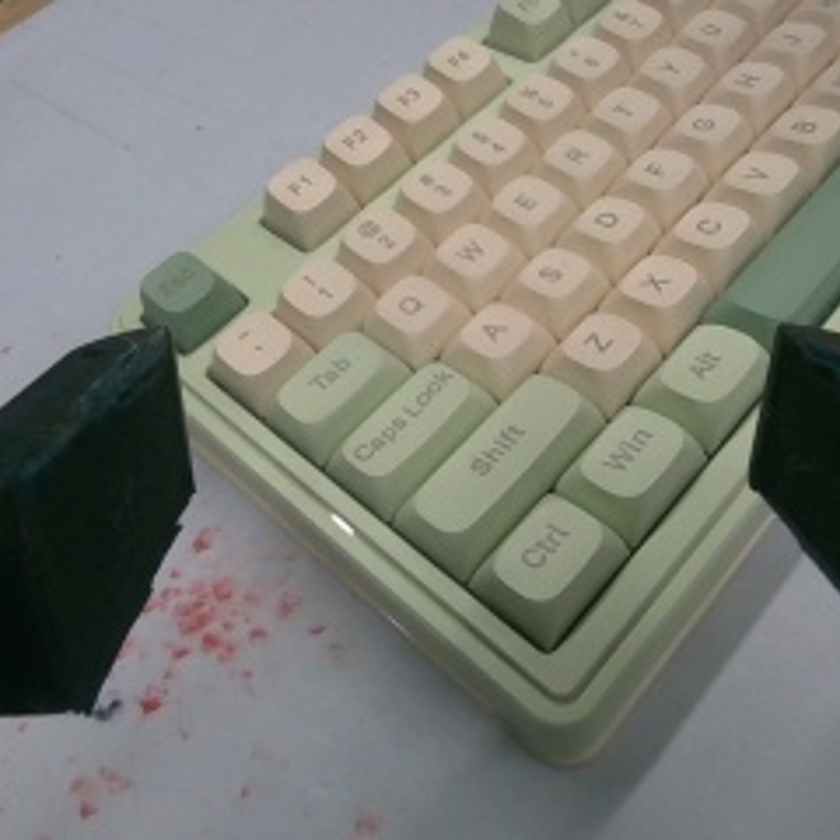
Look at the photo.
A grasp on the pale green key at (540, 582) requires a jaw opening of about 2.1cm.
